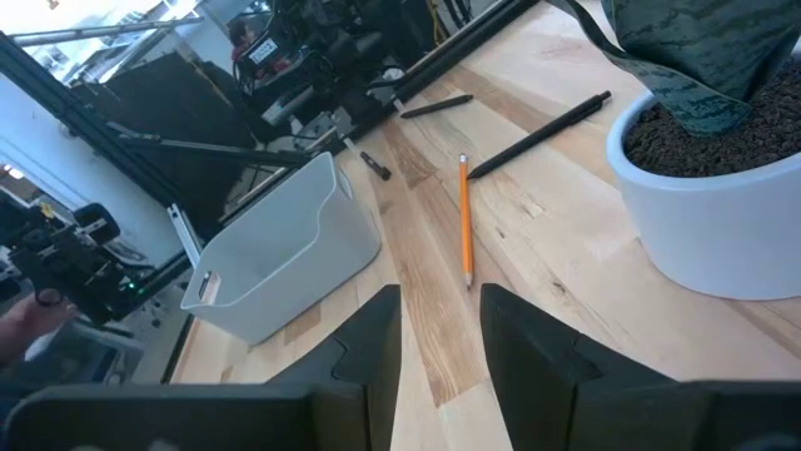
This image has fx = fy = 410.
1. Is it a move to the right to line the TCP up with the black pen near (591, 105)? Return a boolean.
true
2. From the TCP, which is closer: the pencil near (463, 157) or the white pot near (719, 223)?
the white pot
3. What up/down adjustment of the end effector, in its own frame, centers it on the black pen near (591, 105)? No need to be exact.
up 30 mm
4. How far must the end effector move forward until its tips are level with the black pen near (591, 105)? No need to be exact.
about 283 mm
